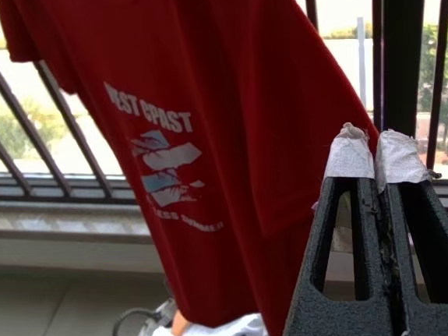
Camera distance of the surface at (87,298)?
approximately 149.8 centimeters

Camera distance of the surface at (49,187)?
approximately 154.1 centimeters

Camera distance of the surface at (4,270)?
approximately 162.7 centimeters

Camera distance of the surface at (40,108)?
approximately 137.9 centimeters

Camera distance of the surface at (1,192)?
approximately 156.8 centimeters

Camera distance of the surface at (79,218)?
approximately 147.8 centimeters

